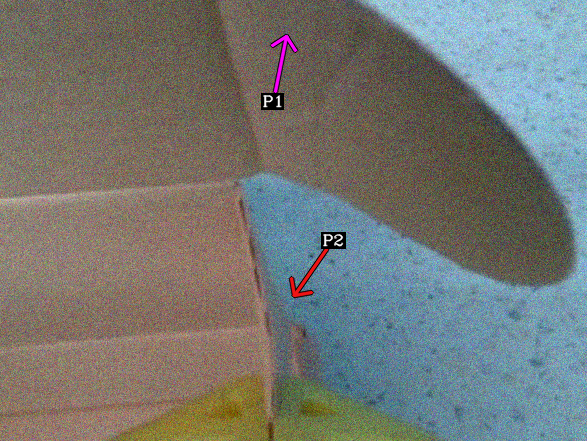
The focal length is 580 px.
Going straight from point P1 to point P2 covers 167 millimeters.
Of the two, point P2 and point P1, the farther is point P2.
